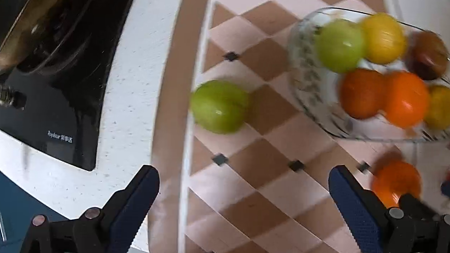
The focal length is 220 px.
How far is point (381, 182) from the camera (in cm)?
19.0
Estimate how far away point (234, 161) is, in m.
0.233
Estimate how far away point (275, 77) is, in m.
0.249
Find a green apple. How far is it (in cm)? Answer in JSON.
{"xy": [220, 107], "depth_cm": 19.5}
